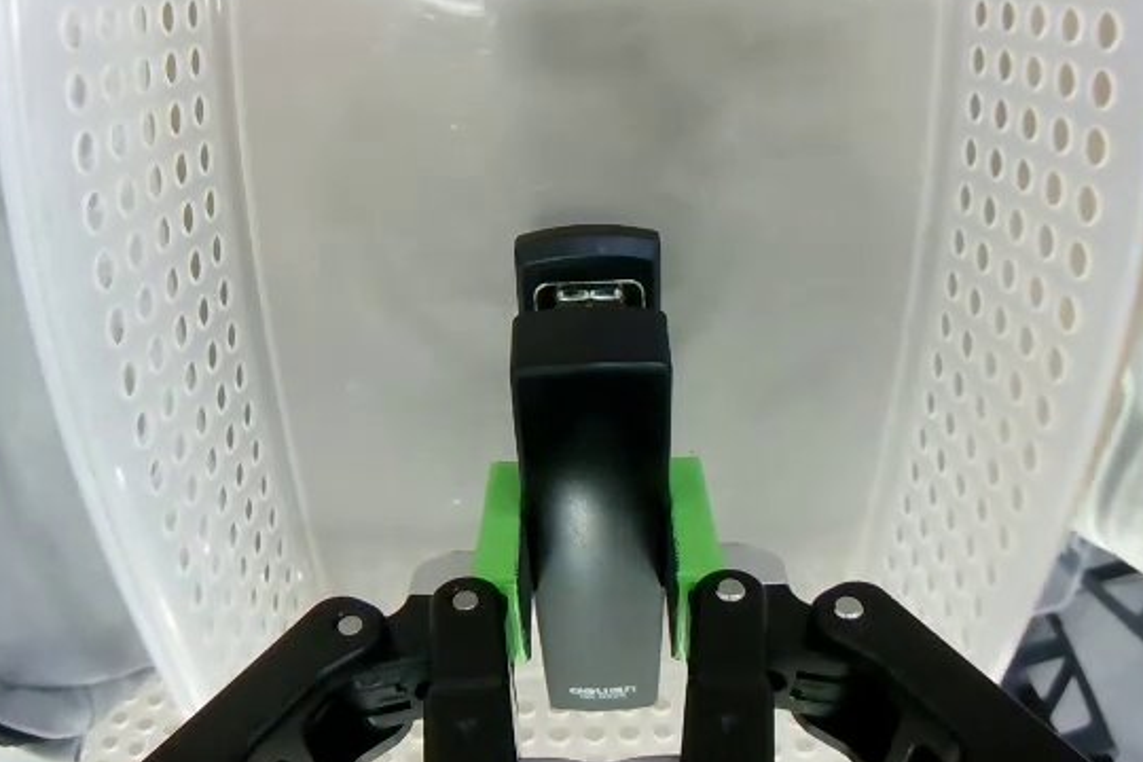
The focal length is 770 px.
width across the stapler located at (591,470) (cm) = 2.5
